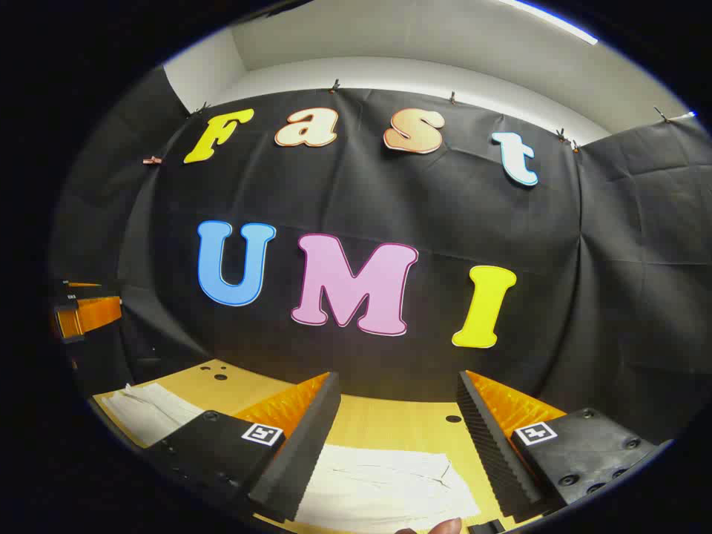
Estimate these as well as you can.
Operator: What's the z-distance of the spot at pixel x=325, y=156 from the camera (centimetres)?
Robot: 69.8 cm.
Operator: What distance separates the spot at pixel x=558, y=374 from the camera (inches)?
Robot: 21.7 in.
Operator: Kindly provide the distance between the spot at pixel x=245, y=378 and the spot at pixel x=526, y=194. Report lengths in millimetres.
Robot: 1296 mm.
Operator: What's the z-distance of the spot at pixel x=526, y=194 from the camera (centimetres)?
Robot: 62.2 cm.
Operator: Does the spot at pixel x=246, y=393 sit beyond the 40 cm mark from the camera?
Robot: Yes.
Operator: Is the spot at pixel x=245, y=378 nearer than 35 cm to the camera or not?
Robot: No.
